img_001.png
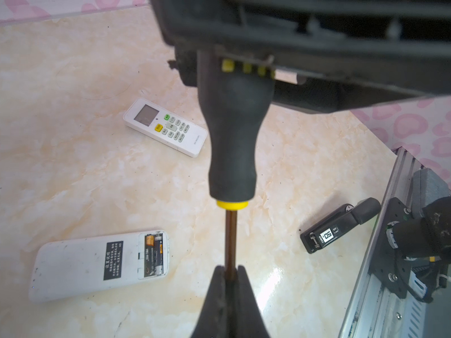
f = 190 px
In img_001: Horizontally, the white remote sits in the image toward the left.
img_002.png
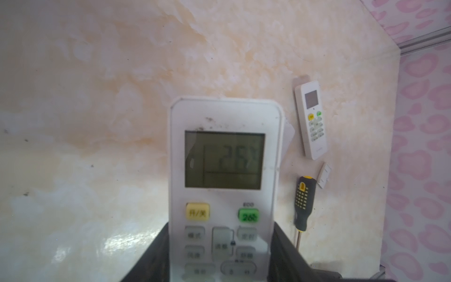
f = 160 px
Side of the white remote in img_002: right.
